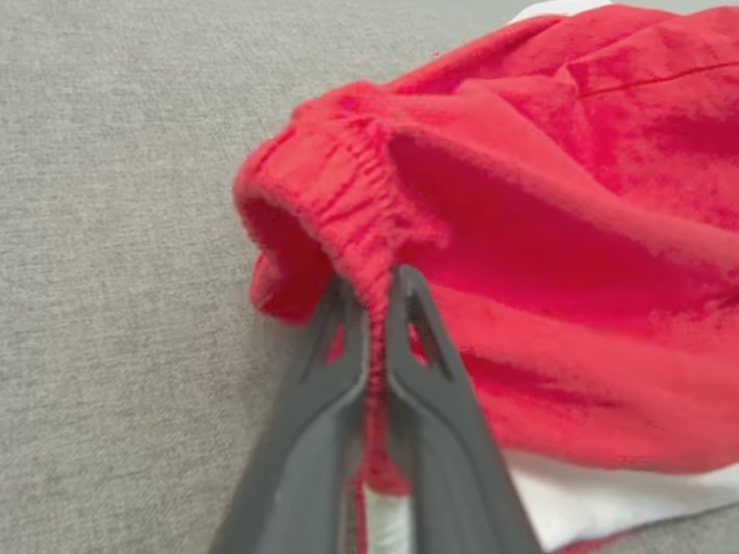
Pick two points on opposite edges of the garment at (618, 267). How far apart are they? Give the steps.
True size ~ 16.8 cm
Endpoints: (524, 17), (710, 508)
Apparent size = sqrt((710 - 524)**2 + (508 - 17)**2) = 525 px
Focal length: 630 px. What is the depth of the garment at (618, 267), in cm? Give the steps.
Distance from the camera = focal length * true size / apparent size = 630 * 16.8 / 525 = 20.2 cm
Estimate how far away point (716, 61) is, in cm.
22.1
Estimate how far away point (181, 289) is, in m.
0.161
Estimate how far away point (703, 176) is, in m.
0.222
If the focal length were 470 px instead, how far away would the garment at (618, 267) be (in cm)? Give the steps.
Distance from the camera = focal length * true size / apparent size = 470 * 16.8 / 525 = 15.0 cm
